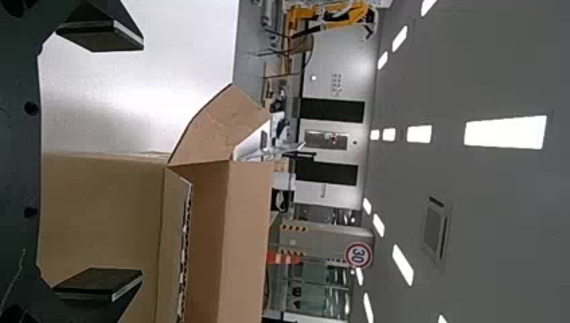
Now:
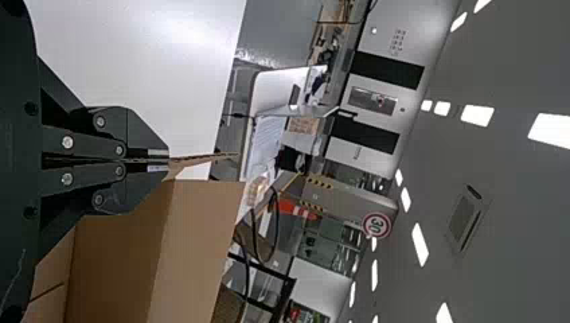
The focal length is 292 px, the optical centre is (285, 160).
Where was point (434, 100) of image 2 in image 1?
[380, 128]
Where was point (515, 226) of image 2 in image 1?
[478, 223]
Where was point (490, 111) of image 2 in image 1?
[429, 128]
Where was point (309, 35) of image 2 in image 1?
[259, 90]
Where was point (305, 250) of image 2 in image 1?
[294, 302]
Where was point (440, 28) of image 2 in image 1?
[369, 68]
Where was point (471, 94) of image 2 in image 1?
[411, 117]
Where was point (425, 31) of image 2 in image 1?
[357, 72]
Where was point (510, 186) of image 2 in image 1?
[463, 189]
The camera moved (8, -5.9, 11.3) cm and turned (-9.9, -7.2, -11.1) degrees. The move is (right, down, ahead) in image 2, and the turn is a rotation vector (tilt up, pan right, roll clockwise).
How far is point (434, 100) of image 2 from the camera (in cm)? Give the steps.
In image 1: (380, 128)
Lens distortion: small
Without the rotation = (380, 128) rotated by (9.9, 7.2, 11.1) degrees = (436, 97)
Disparity in y = 97 - 100 = -3 px, too small to triangulate
Depth ≈ 783.2 cm
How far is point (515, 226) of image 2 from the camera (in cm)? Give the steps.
In image 1: (478, 223)
Lens distortion: small
Without the rotation = (478, 223) rotated by (9.9, 7.2, 11.1) degrees = (515, 217)
Disparity in y = 217 - 226 = -9 px, too small to triangulate
Depth ≈ 275.8 cm
